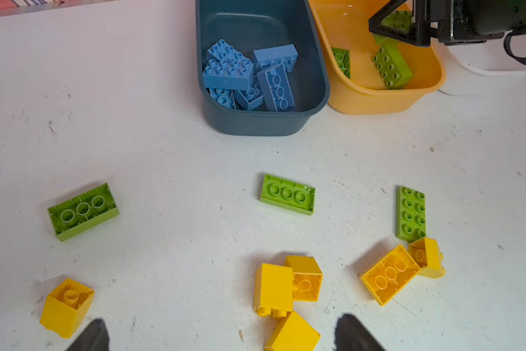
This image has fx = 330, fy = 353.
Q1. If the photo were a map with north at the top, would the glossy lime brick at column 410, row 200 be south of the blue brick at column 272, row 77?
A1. yes

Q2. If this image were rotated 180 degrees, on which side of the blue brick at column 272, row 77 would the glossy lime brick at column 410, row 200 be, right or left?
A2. left

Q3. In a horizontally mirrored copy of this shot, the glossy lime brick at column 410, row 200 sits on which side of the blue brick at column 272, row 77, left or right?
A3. left

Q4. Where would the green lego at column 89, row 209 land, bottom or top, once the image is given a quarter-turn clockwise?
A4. top

